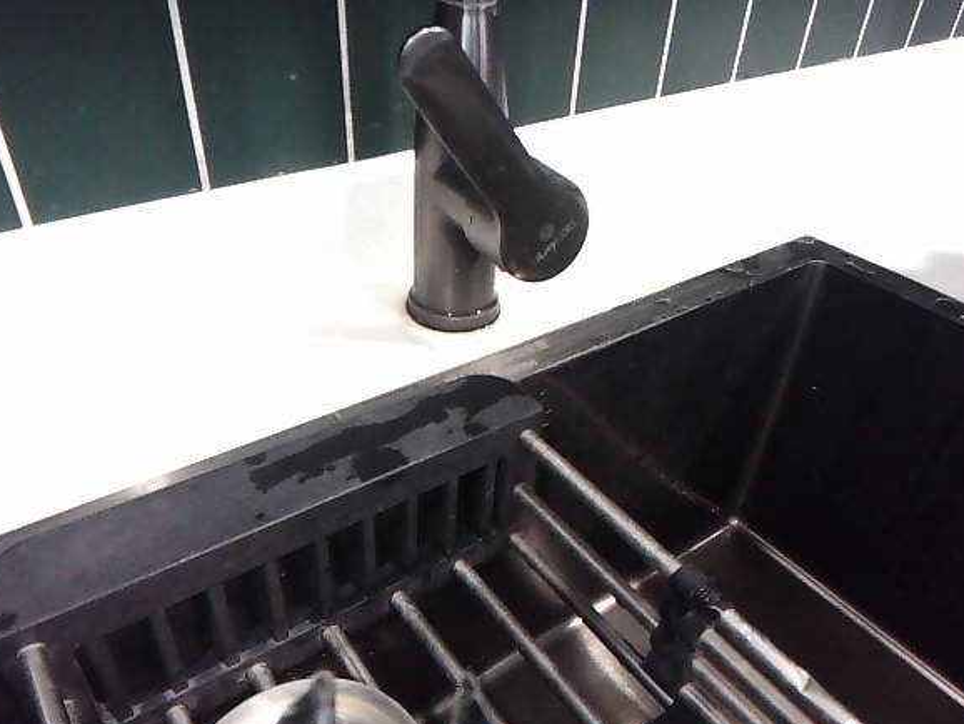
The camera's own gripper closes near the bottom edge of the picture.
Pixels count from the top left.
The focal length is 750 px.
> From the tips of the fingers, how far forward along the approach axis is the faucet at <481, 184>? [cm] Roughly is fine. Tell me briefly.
22 cm forward.
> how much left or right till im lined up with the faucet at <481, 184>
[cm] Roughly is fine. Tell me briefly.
Probably 1 cm to the right.
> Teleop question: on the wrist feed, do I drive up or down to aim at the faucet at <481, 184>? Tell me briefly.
Up, in the camera frame.
